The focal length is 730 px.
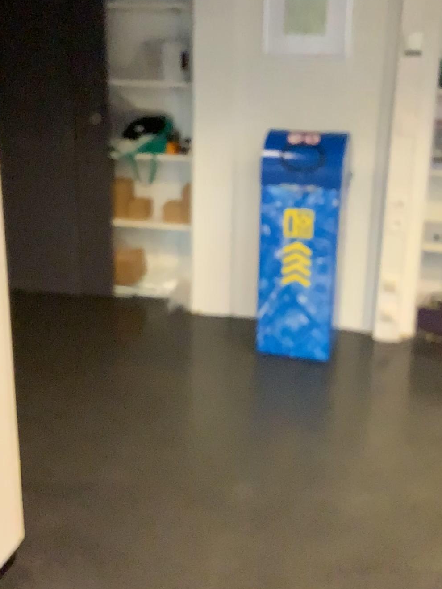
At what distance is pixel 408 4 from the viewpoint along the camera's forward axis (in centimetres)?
334

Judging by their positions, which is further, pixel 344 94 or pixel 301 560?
pixel 344 94

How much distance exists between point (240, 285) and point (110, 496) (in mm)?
1780

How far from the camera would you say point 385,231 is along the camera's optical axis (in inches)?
143

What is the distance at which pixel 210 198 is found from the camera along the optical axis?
3.90 meters

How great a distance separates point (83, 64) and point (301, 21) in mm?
1217

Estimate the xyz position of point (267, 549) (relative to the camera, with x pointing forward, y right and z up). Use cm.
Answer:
(222, 14, -76)

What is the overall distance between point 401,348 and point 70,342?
168 centimetres

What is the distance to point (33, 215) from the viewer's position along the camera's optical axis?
4.26 m

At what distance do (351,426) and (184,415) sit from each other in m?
0.67

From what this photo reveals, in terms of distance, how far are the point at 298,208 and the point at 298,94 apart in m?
0.70

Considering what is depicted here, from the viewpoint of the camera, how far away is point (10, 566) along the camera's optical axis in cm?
212

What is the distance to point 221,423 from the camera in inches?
116

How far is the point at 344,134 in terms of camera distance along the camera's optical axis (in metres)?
3.44

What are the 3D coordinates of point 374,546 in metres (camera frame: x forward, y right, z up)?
(2.24, 0.46, -0.76)

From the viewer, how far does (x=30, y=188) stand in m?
4.21

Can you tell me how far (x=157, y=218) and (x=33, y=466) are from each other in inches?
79.3

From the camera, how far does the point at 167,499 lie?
2445mm

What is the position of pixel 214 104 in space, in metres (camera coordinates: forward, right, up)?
(3.72, -0.03, 0.98)
